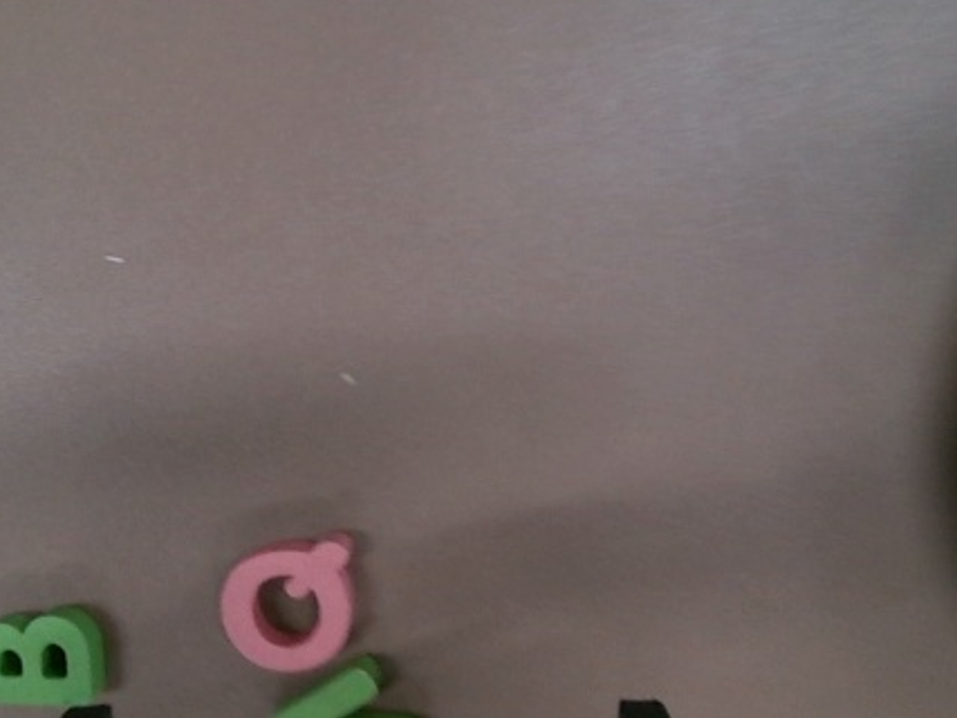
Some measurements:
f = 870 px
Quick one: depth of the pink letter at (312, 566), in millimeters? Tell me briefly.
The z-distance from the camera to the pink letter at (312, 566) is 214 mm.
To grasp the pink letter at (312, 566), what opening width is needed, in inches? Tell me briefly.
Edge to edge, the pink letter at (312, 566) spans 1.3 in.
